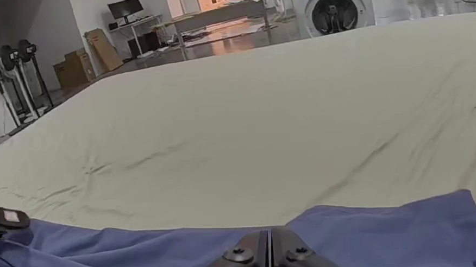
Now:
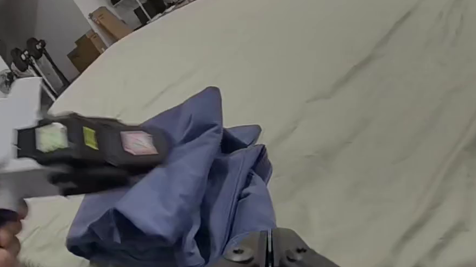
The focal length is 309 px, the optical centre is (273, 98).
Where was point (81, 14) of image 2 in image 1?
[77, 30]
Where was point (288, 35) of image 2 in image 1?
[275, 136]
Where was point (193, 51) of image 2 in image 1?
[183, 121]
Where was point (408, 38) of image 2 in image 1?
[380, 171]
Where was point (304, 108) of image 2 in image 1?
[279, 218]
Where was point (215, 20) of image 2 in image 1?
[209, 93]
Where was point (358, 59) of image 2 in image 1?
[334, 182]
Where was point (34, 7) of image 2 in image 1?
[35, 8]
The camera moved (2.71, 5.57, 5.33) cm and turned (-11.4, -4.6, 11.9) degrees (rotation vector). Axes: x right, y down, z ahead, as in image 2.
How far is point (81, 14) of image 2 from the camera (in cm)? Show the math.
In image 1: (77, 30)
Lens distortion: too large to triangulate
Depth ≈ 501.9 cm
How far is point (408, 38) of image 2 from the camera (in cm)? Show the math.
In image 1: (380, 171)
Lens distortion: too large to triangulate
Depth ≈ 33.5 cm
